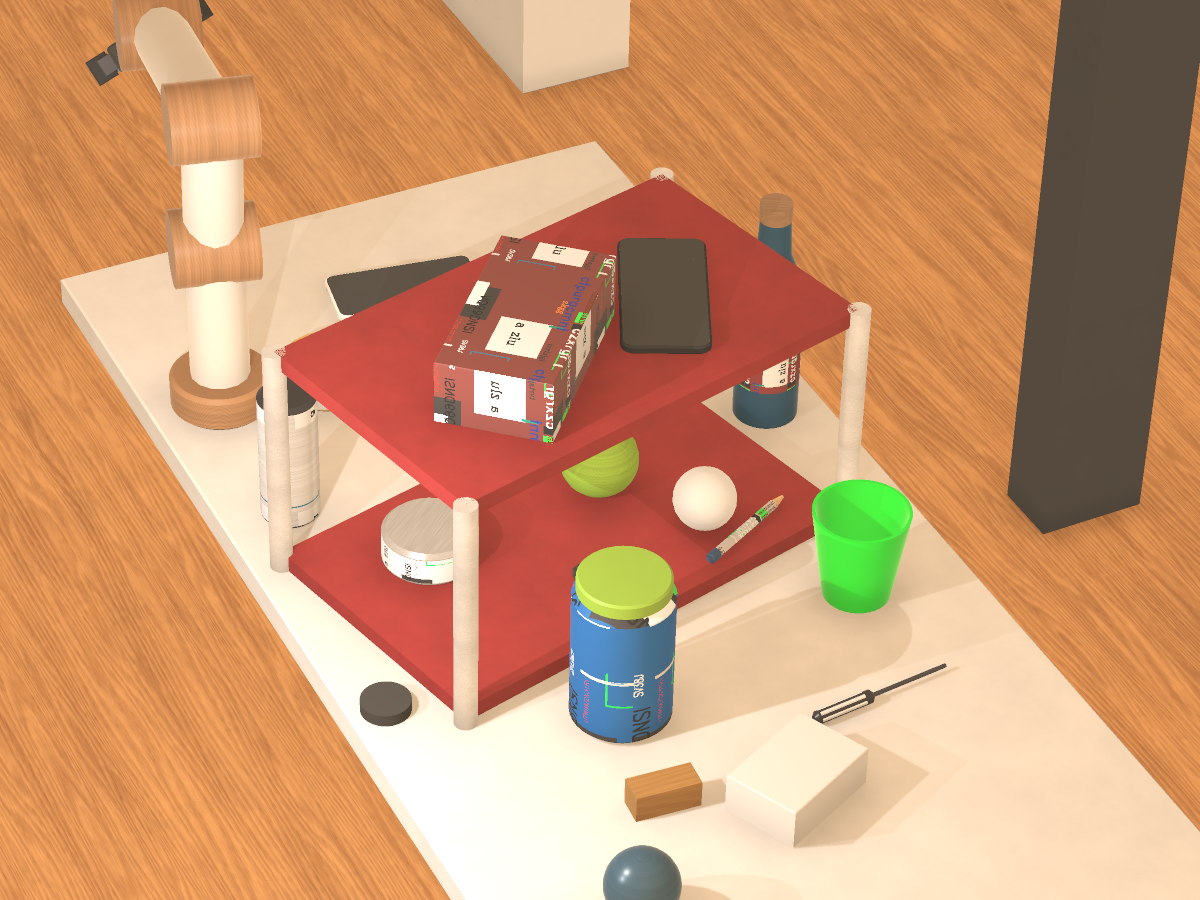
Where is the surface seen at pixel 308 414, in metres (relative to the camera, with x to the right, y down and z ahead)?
(-0.253, -0.031, 3.381)

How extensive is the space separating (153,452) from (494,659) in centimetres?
173.5

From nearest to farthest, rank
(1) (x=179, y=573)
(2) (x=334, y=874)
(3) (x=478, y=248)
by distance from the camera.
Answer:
(3) (x=478, y=248) < (2) (x=334, y=874) < (1) (x=179, y=573)

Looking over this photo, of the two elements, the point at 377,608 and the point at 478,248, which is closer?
the point at 377,608

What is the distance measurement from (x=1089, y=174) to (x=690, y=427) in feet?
3.698

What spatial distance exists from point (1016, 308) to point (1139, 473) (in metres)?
0.440

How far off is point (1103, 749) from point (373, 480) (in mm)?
711

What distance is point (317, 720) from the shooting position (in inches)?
179.84

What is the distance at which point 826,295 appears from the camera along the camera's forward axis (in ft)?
10.984

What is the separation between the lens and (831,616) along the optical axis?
3375mm

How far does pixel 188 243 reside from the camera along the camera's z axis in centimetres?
344.8

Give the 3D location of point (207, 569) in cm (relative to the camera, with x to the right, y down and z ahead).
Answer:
(-48.1, 14.6, 477.9)

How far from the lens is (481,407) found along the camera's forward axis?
10.419 feet

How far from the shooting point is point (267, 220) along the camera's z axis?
536.5 centimetres

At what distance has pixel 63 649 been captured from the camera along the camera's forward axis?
4.657m

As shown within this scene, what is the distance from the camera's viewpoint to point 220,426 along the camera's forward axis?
3.555 meters

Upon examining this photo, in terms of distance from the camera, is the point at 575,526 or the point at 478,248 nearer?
the point at 575,526
